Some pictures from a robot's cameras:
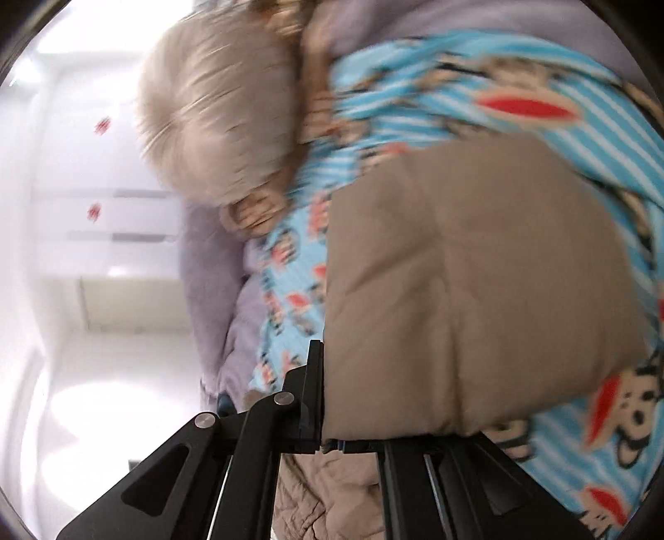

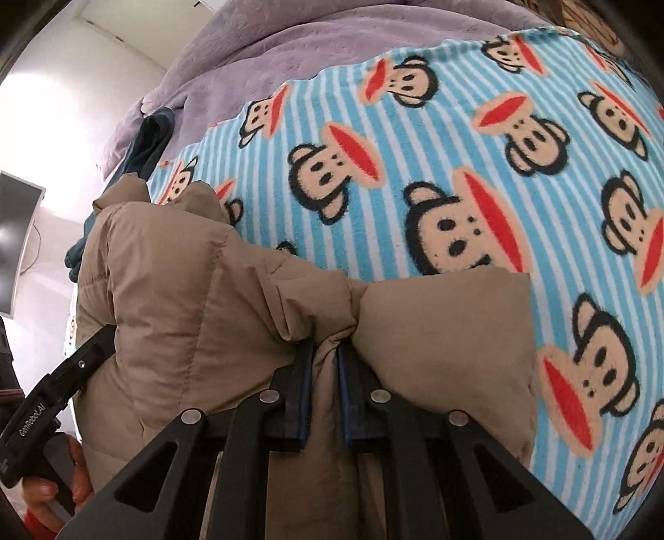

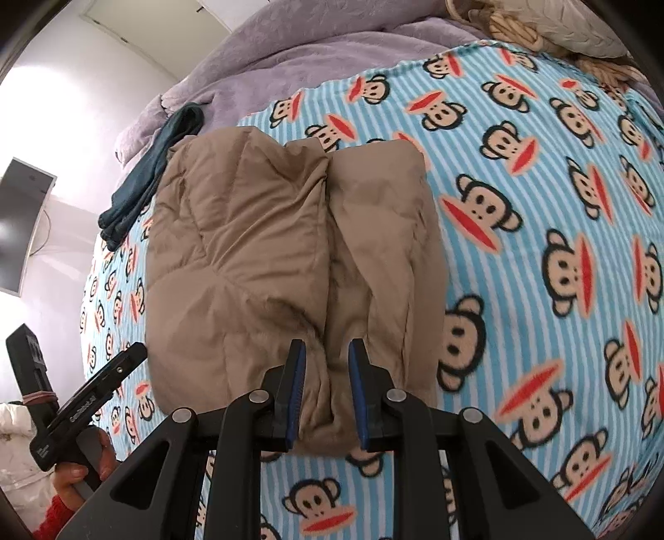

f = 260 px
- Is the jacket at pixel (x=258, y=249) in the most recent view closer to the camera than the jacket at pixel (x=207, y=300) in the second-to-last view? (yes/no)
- No.
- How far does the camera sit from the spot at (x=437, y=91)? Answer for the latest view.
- Approx. 26.8 centimeters.
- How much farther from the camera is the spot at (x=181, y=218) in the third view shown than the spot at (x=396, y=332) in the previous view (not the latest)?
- 13.1 centimeters.
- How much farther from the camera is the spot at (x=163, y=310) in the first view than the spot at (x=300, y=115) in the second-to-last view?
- 237.0 centimeters.
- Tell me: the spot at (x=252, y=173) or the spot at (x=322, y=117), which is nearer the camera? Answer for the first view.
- The spot at (x=322, y=117).
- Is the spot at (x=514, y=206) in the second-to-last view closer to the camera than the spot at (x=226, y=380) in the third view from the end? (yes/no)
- Yes.
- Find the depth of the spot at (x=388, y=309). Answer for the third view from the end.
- Approx. 7.5 centimeters.
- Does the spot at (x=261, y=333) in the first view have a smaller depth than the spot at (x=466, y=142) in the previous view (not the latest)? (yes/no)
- No.
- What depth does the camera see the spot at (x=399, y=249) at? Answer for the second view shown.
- Approx. 14.2 centimeters.
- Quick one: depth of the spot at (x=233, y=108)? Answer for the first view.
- Approx. 25.4 centimeters.
